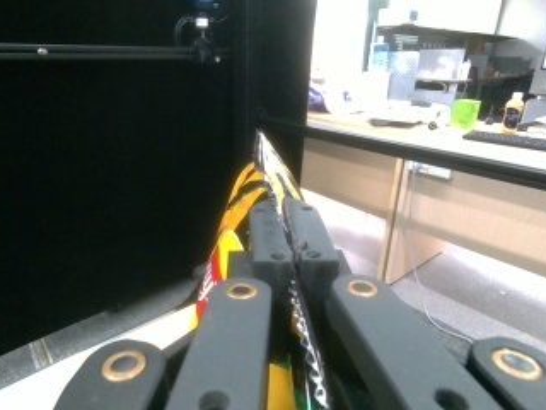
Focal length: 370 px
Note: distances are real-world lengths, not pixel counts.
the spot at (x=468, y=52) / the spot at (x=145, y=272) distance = 18.4 feet
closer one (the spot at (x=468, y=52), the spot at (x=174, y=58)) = the spot at (x=174, y=58)
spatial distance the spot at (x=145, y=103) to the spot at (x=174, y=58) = 0.6 feet
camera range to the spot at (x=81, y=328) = 4.6 feet
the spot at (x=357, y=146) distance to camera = 3.9 feet
